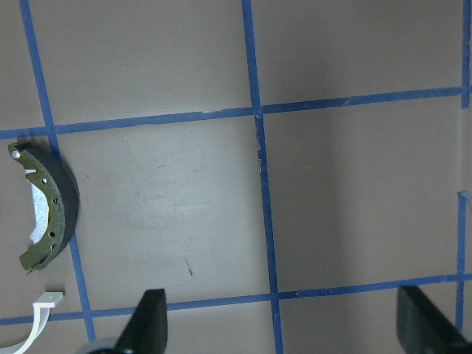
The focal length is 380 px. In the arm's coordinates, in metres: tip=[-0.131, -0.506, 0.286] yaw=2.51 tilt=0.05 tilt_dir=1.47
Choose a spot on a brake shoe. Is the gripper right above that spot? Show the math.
Brake shoe: at (48, 208)
Going straight down, the gripper lands at: (255, 168)
Gap right in the image ~ -0.245 m
Gap up in the image ~ -0.038 m
Image right, in the arm's axes = (cos(yaw), sin(yaw)) = (cos(2.51), sin(2.51)) = (-0.807, 0.590)
Image up, in the arm's axes = (-sin(yaw), cos(yaw)) = (-0.590, -0.807)
Move = gap right * image right + gap up * image up = -0.245 * (-0.807, 0.590) + (-0.038) * (-0.590, -0.807) = (0.220, -0.114) m
Target = tip + move = (-0.131, -0.506) + (0.220, -0.114) = (0.089, -0.620) m
Distance to move = sqrt(0.220**2 + (-0.114)**2) = 0.248 m
Lined up (within 0.02 m)? 0.248 >= 0.02, so no
